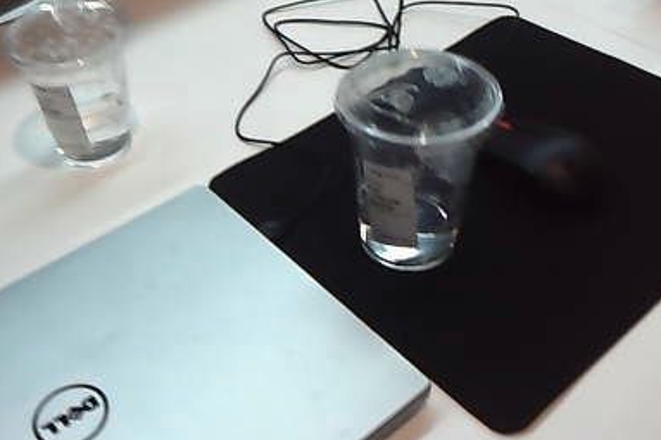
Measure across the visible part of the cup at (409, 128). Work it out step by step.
Real size ≈ 13.6 cm
Edges: (367, 250), (436, 51)
Apparent size = √((436 - 367)² + (250 - 51)²) = 211 px
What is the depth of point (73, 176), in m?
0.61
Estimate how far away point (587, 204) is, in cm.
55.3
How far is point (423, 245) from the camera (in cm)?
49.7
